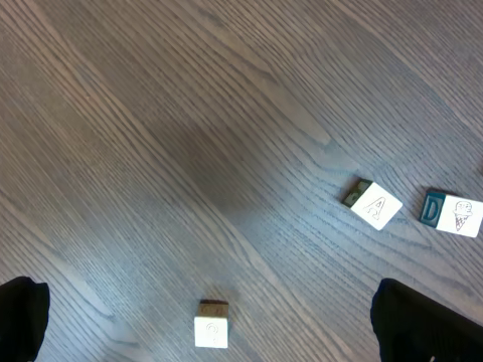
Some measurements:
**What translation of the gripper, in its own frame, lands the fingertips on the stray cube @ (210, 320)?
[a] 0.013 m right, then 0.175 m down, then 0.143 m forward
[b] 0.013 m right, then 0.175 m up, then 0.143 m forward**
[a]

